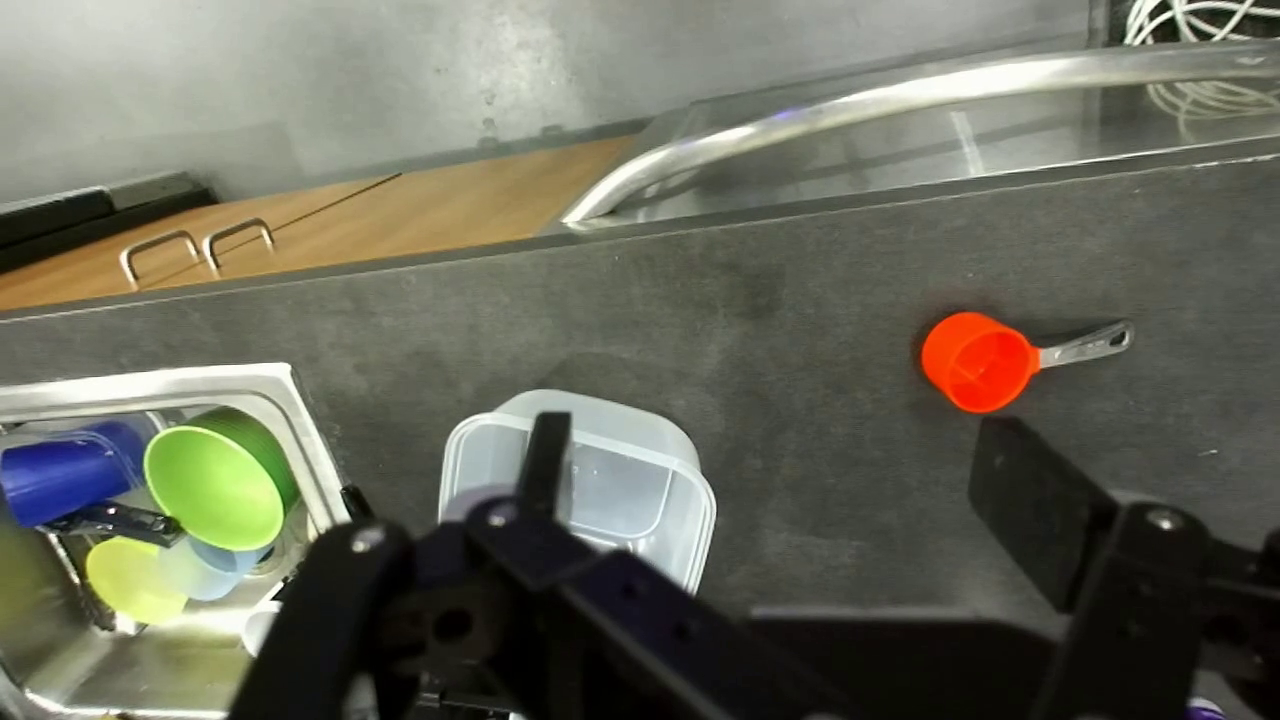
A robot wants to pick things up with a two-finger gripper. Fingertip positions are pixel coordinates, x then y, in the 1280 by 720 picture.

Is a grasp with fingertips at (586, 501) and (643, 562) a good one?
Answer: No

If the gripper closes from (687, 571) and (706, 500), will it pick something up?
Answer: No

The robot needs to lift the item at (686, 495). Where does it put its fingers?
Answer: [[656, 503], [751, 495]]

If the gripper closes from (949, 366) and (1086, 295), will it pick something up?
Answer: No

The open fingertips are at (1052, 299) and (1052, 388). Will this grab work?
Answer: Yes

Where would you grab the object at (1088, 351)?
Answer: [[960, 285], [1038, 384]]

